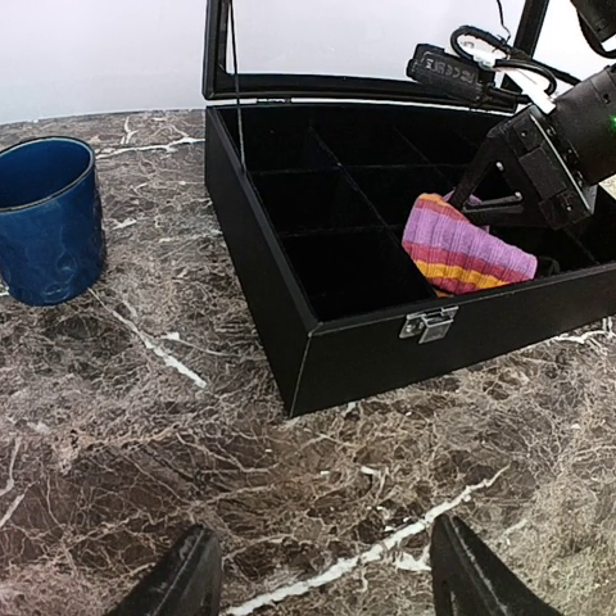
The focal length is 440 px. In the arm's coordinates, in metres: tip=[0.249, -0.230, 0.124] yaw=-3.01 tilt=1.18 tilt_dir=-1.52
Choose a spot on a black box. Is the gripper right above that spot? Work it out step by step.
Black box: pixel (354, 326)
Where the gripper would land: (278, 593)
Error right in the image ~ 0.022 m
Error up in the image ~ 0.103 m
Image right, in the arm's axes = (cos(yaw), sin(yaw)) = (cos(-3.01), sin(-3.01)) = (-0.991, -0.131)
Image up, in the arm's axes = (-sin(yaw), cos(yaw)) = (0.131, -0.991)
Move = error right * image right + error up * image up = 0.022 * (-0.991, -0.131) + 0.103 * (0.131, -0.991) = (-0.008, -0.105) m
New position = tip + move = (0.249, -0.230) + (-0.008, -0.105) = (0.241, -0.335) m
Distance to move = sqrt((-0.008)**2 + (-0.105)**2) = 0.105 m
Lined up (within 0.02 m)? 0.105 >= 0.02, so no
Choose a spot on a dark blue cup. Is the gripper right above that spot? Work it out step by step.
Dark blue cup: pixel (42, 247)
Where the gripper would land: (278, 593)
Error right in the image ~ -0.155 m
Error up in the image ~ 0.157 m
Image right, in the arm's axes = (cos(yaw), sin(yaw)) = (cos(-3.01), sin(-3.01)) = (-0.991, -0.131)
Image up, in the arm's axes = (-sin(yaw), cos(yaw)) = (0.131, -0.991)
Move = error right * image right + error up * image up = -0.155 * (-0.991, -0.131) + 0.157 * (0.131, -0.991) = (0.174, -0.135) m
New position = tip + move = (0.249, -0.230) + (0.174, -0.135) = (0.423, -0.365) m
Distance to move = sqrt(0.174**2 + (-0.135)**2) = 0.220 m
Lined up (within 0.02 m)? 0.220 >= 0.02, so no
